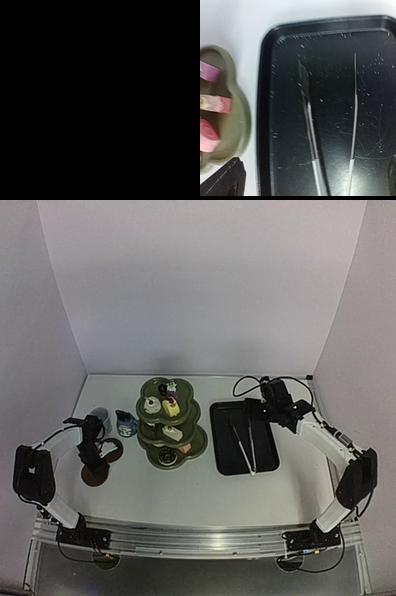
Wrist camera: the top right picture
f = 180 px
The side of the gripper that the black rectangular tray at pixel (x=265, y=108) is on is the left.
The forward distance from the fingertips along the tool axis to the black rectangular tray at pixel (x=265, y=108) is 173 mm.
